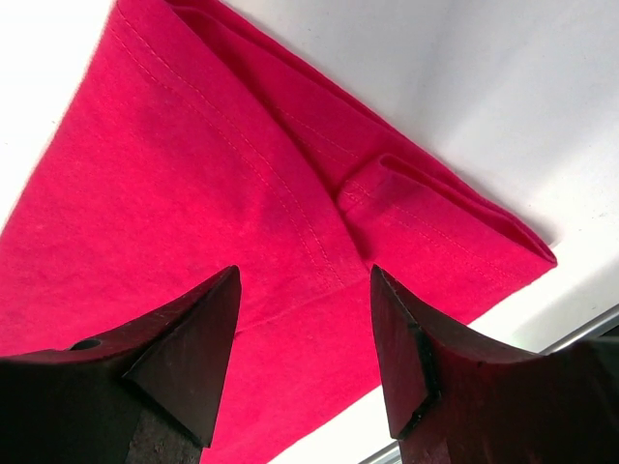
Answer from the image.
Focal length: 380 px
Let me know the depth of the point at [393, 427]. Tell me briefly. 104 mm from the camera.
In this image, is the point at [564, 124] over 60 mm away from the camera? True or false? true
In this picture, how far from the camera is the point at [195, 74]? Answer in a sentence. I'd say 126 mm.
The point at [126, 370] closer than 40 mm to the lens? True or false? false
